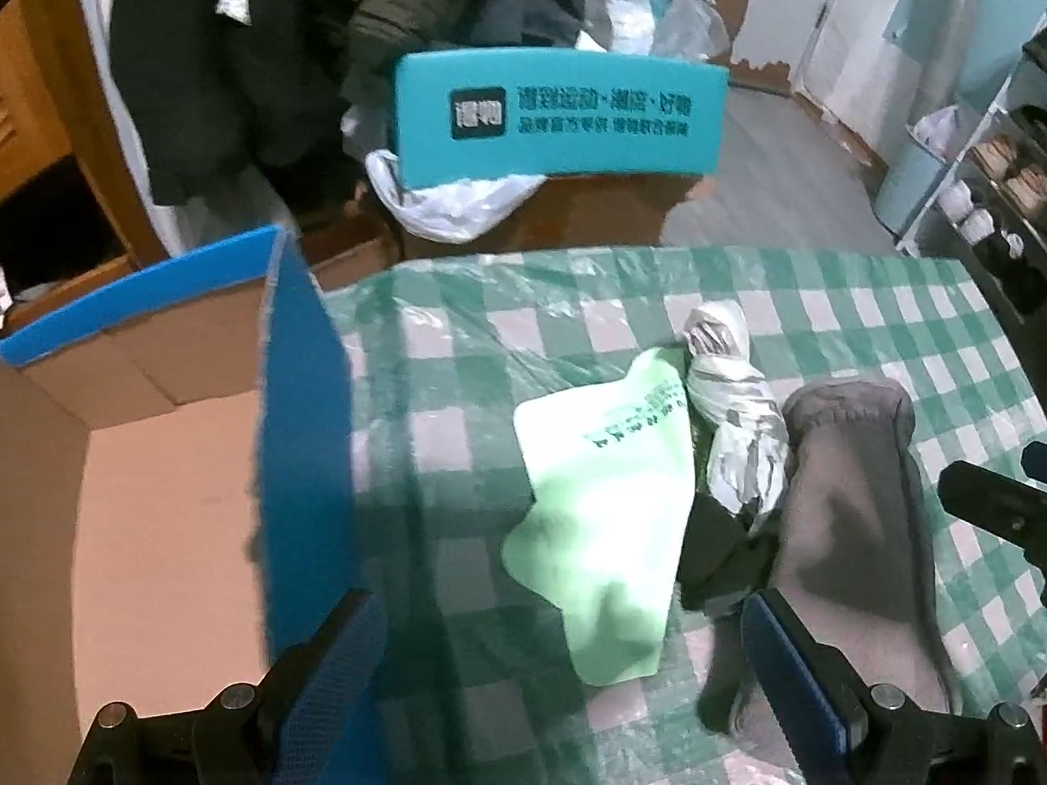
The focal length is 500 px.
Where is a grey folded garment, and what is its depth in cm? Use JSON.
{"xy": [847, 509], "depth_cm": 20.8}
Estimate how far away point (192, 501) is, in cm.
22.8
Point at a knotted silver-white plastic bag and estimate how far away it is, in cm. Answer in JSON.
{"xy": [735, 412], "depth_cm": 24.8}
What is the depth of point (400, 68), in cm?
32.2
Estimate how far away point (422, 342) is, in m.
0.270
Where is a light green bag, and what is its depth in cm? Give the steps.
Location: (605, 518)
Edge pixels: (529, 508), (686, 522)
Size in pixels = sqrt((686 - 529)^2 + (522 - 508)^2) = 158 px
True size: about 7.8 cm
Distance from the camera = focal length * true size / size in pixels = 500 * 7.8 / 158 = 24.7 cm
